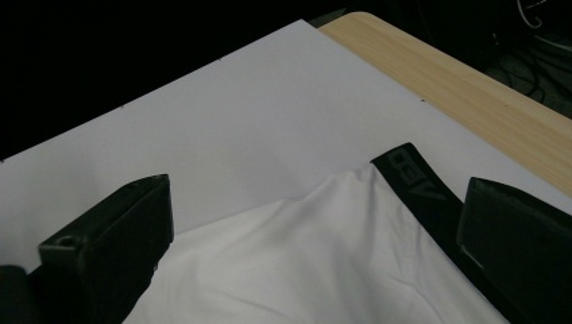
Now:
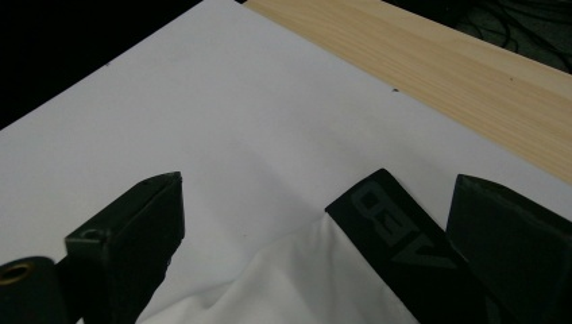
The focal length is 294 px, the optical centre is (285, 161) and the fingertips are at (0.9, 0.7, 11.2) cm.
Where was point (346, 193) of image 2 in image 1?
[386, 153]
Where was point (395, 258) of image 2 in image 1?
[411, 191]
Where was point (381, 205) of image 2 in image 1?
[405, 162]
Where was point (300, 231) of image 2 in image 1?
[354, 170]
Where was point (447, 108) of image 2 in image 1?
[457, 118]
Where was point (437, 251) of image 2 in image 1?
[437, 191]
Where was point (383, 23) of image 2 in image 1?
[419, 56]
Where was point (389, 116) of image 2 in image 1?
[416, 115]
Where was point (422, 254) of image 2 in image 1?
[428, 191]
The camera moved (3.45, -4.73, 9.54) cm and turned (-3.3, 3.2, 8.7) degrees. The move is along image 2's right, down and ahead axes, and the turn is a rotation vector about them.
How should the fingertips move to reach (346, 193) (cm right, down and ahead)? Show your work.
Same point in image 1: (386, 153)
Lens distortion: small
Without the rotation = (386, 153) rotated by (3.3, -3.2, -8.7) degrees = (365, 123)
Disparity in y = 123 - 193 = -70 px
Pixels from centre = 123 - 161 = -38 px
Depth = (focal length * move down - pixels from centre * move ahead) / disparity = (294 * (-4.73) - (-38) * 9.54) / (-70) = (-1390.62 - (-362.52)) / (-70) = -1028.1 / (-70) = 14.7 cm
Right of the camera = (x - centre x) * depth / focal length = (346 - 285) * 14.7 / 294 = 3.0 cm
Down from the camera = (y - centre y) * depth / focal length = (193 - 161) * 14.7 / 294 = 1.6 cm
From the fingertips = (right, down, depth) - fingertips = (3.0, 1.6, 14.7) - (0.9, 0.7, 11.2) = (2.1, 0.9, 3.5) cm
Between the fingers? no
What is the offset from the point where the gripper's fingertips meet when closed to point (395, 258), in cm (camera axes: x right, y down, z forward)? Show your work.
Same point in image 1: (411, 191)
Lens distortion: small
Without the rotation = (411, 191) rotated by (3.3, -3.2, -8.7) degrees = (394, 156)
Disparity in y = 156 - 258 = -102 px
Pixels from centre = 156 - 161 = -5 px
Depth = (focal length * move down - pixels from centre * move ahead) / disparity = (294 * (-4.73) - (-5) * 9.54) / (-102) = (-1390.62 - (-47.7)) / (-102) = -1342.92 / (-102) = 13.2 cm
Right of the camera = (x - centre x) * depth / focal length = (395 - 285) * 13.2 / 294 = 4.9 cm
Down from the camera = (y - centre y) * depth / focal length = (258 - 161) * 13.2 / 294 = 4.4 cm
From the fingertips = (right, down, depth) - fingertips = (4.9, 4.4, 13.2) - (0.9, 0.7, 11.2) = (4.0, 3.7, 2.0) cm
Between the fingers? no
